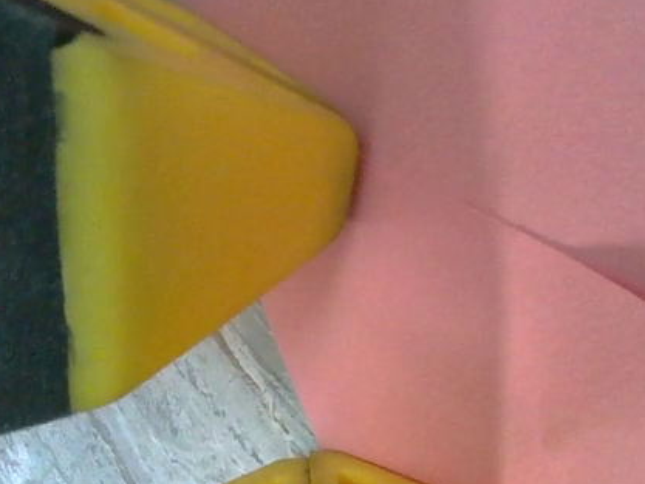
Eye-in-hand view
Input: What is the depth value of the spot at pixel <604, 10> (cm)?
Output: around 5.6 centimetres
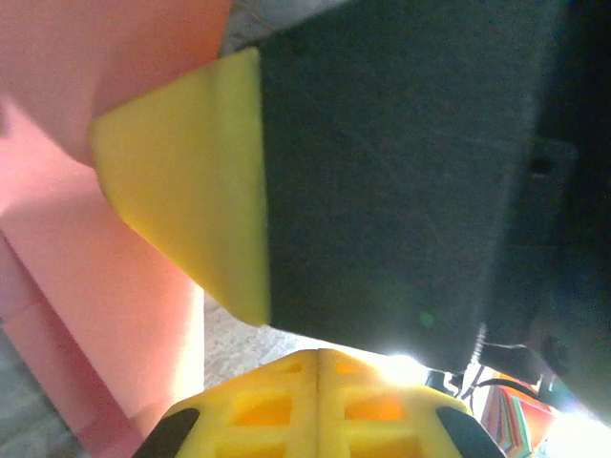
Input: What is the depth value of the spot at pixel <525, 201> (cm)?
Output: around 5.5 centimetres
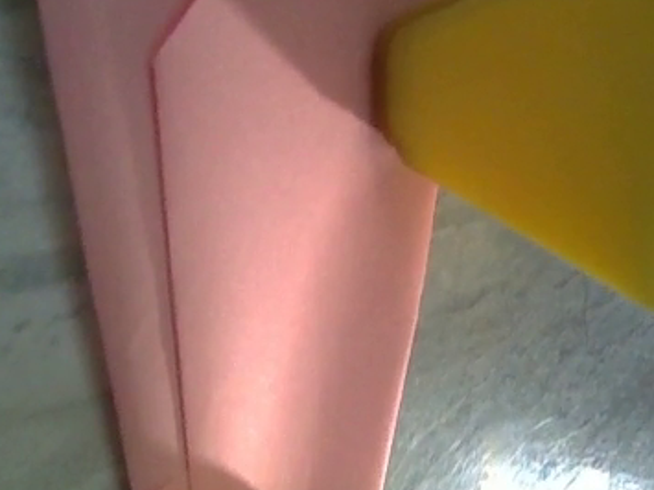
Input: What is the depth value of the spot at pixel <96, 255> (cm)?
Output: around 6.3 centimetres
